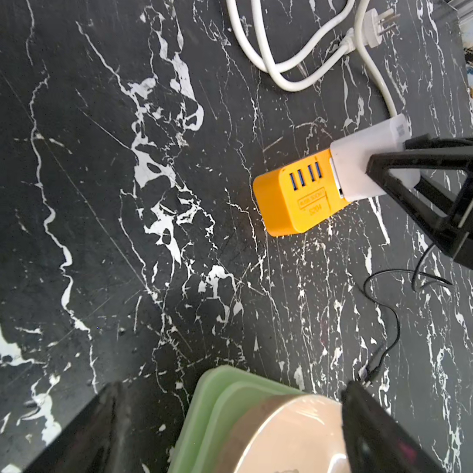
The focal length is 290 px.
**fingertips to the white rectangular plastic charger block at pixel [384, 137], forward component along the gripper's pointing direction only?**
15.2 cm more.

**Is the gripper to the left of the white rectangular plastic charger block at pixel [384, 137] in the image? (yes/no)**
yes

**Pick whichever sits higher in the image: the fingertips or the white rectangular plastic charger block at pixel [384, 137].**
In the image, the white rectangular plastic charger block at pixel [384, 137] appears higher than the fingertips.

